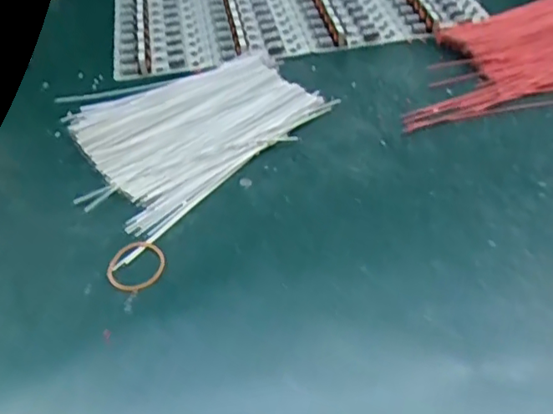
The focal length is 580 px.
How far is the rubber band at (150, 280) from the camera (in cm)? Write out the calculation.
Endpoints: (107, 268), (165, 267)
Actual size ≈ 3.1 cm
Size in pixels = √((165 - 107)² + (268 - 267)²) = 58 px
Depth = focal length · actual size / size in pixels = 580 · 3.1 / 58 = 31.0 cm
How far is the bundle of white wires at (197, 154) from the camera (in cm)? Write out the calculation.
Endpoints: (76, 202), (268, 64)
Actual size ≈ 16.1 cm
Size in pixels = √((268 - 76)² + (202 - 64)²) = 236 px
Depth = focal length · actual size / size in pixels = 580 · 16.1 / 236 = 39.6 cm
